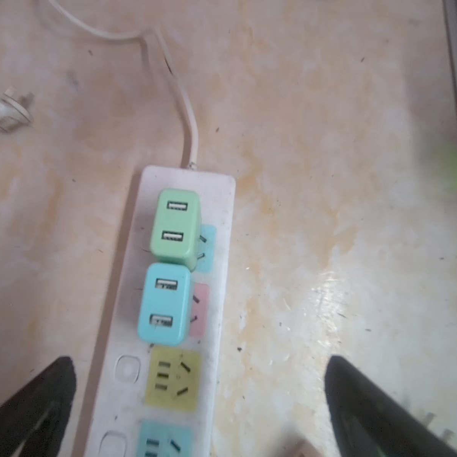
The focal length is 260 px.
alignment offset from the gripper axis to the white power strip at pixel column 123, row 413: Left: 1.9 in, down: 3.5 in.
fingertip centering move for the mint green plug at pixel column 177, row 221: Left: 0.5 in, up: 0.8 in.
fingertips to the teal plug at pixel column 164, row 316: 1.9 in.
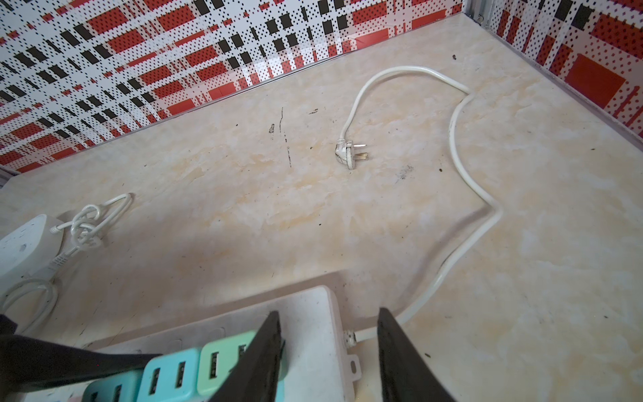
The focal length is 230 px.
alignment offset from the gripper axis to the white power strip at pixel column 320, row 377: Left: 0.1 in, down: 3.5 in.
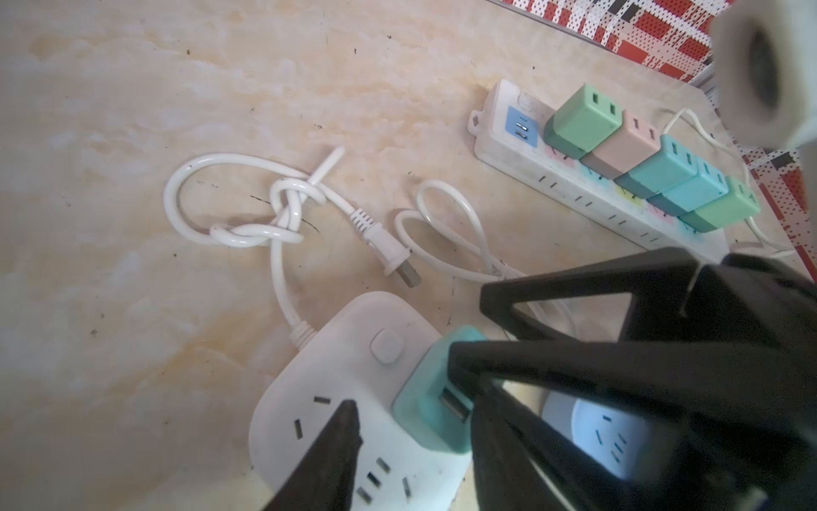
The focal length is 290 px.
alignment offset from the gripper axis to the mint green plug at pixel column 588, row 116: Right: 5.6 in, up: 3.0 in.
